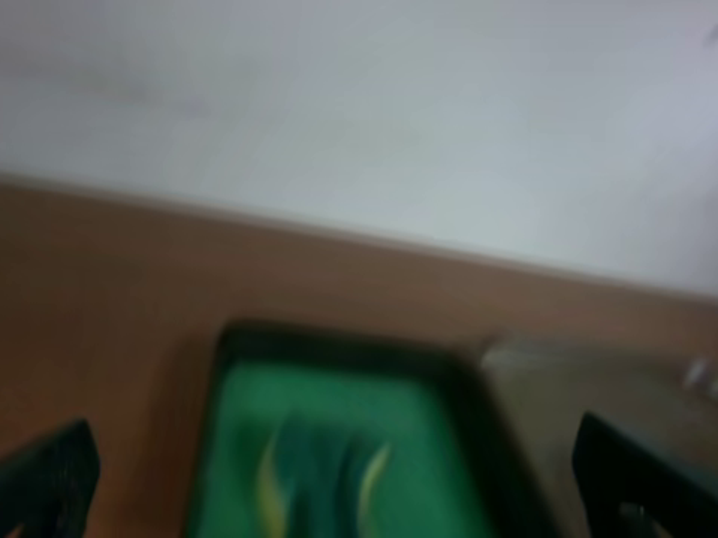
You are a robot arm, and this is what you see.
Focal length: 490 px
Between pixel <691, 302> and pixel <642, 99>, the greater distance from the camera belongs to pixel <691, 302>.
The direct distance between pixel <445, 495> and pixel <317, 363> works out to thirteen centimetres.
The distance from the camera to pixel <317, 363> is thirty-seven centimetres.
A straight line from pixel <691, 302> to pixel <590, 489> would be seventy-six centimetres long.
Of pixel <633, 59> and pixel <445, 495>, the shallower in depth is pixel <445, 495>.
